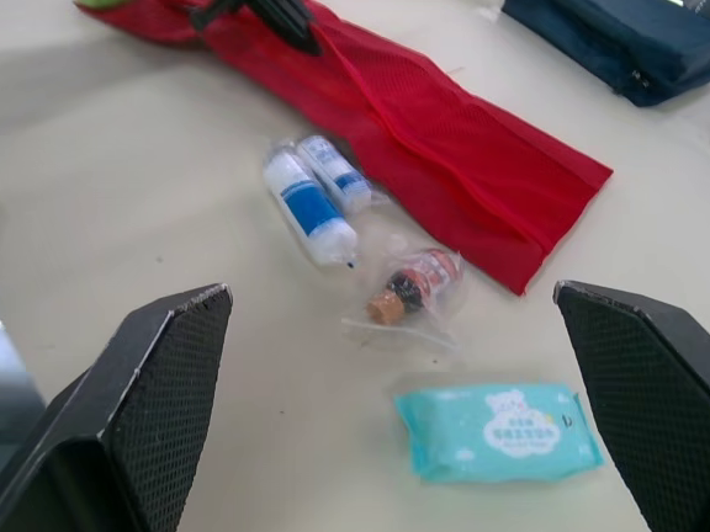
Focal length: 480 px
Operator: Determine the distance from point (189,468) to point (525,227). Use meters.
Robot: approx. 0.315 m
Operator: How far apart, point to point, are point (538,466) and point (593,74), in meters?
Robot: approx. 0.459 m
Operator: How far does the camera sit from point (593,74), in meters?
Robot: approx. 0.529 m
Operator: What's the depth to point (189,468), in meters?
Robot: approx. 0.074 m
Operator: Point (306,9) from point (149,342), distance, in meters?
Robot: approx. 0.395 m
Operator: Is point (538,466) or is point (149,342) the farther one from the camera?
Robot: point (538,466)
